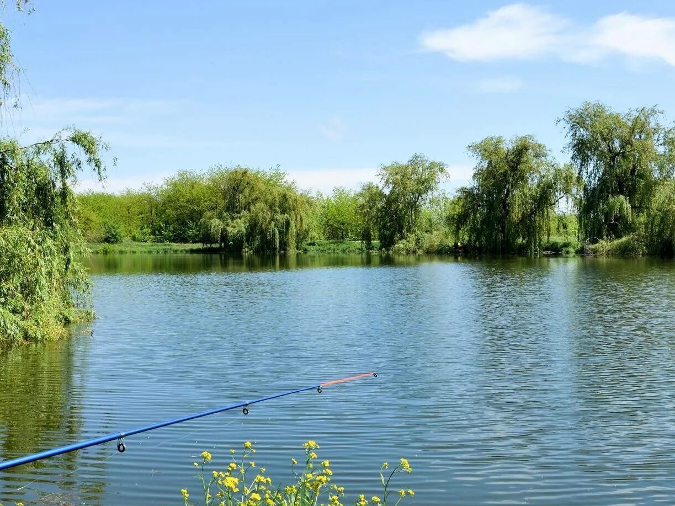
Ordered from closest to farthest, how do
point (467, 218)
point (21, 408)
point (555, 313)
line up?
point (21, 408) < point (555, 313) < point (467, 218)

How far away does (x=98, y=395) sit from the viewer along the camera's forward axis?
1138cm

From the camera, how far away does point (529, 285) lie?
98.5 ft

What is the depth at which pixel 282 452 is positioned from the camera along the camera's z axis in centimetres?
822

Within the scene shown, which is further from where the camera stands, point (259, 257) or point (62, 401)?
point (259, 257)

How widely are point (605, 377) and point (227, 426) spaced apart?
5925mm

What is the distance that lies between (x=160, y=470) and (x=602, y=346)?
1017cm

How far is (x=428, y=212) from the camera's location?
217 ft

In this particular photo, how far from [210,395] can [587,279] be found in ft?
76.3

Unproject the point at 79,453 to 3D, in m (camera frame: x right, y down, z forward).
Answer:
(-2.51, 1.96, 8.30)

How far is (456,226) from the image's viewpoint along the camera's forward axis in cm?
5526

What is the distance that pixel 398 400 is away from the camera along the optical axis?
429 inches

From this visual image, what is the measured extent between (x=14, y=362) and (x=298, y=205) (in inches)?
1904

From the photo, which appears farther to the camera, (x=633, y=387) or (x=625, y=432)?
(x=633, y=387)

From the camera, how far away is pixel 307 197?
64442 mm

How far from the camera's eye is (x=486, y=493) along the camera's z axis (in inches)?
269

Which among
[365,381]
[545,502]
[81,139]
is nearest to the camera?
[545,502]

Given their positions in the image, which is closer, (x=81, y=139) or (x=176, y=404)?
(x=176, y=404)

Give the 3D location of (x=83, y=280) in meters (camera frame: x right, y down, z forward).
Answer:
(-5.20, 0.57, 17.57)

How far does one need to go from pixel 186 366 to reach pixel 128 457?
5.87 m

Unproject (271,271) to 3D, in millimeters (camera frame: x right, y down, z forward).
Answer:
(-3320, 930, 43000)

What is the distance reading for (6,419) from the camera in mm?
9746

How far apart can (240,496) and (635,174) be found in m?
45.8
